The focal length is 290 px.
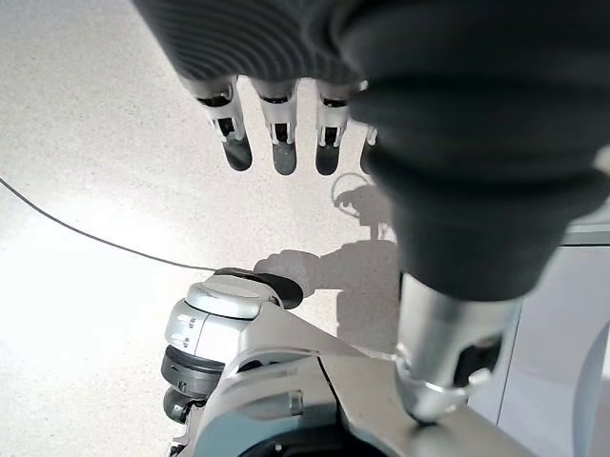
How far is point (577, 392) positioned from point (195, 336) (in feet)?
1.906

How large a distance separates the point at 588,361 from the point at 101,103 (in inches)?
38.62

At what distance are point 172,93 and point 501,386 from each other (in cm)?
89.6

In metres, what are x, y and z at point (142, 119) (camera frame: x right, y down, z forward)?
(-0.326, -0.270, 0.600)

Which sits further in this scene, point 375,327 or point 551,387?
point 375,327

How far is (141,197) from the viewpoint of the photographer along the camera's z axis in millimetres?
595

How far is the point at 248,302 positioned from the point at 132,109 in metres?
0.533

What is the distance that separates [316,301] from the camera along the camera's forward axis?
2.309 ft

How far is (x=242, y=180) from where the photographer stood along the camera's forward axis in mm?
649

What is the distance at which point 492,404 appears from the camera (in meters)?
0.580

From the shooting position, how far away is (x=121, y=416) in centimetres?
56.4

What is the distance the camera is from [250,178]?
65.6 centimetres

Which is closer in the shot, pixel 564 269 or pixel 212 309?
pixel 212 309

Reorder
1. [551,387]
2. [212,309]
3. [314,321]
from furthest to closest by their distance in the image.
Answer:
1. [314,321]
2. [551,387]
3. [212,309]

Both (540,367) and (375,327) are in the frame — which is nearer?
(540,367)

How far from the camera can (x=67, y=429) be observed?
548mm

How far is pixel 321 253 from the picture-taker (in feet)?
2.308

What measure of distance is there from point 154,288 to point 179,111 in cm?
37.3

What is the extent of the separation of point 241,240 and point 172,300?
187 mm

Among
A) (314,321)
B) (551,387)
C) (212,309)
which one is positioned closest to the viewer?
(212,309)

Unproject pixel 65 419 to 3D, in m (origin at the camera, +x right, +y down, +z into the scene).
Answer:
(-0.446, 0.320, 0.548)

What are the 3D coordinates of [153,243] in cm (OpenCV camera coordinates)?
(-30.1, -1.5, 59.5)

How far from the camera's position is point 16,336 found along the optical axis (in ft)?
1.775
